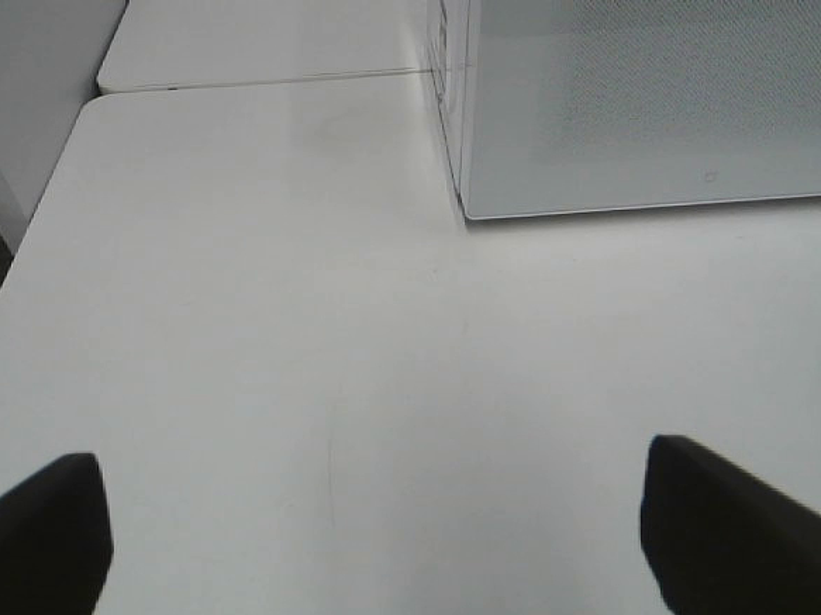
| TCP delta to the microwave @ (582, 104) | right by 14.1 centimeters, up by 3.5 centimeters, forward by 35.7 centimeters |
